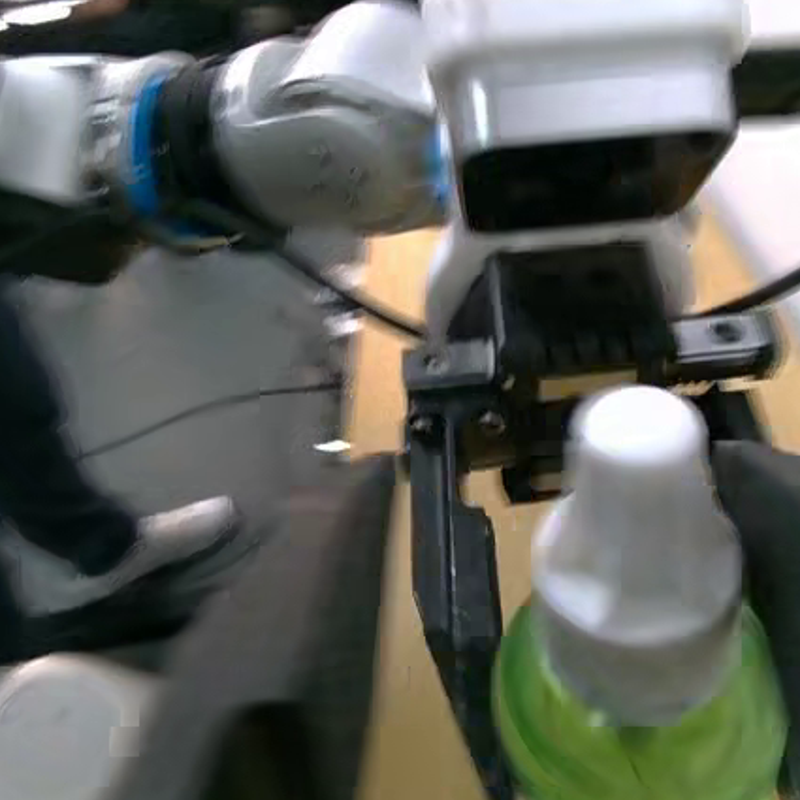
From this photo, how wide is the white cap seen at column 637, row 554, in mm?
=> 23
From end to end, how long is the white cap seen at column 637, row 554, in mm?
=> 39
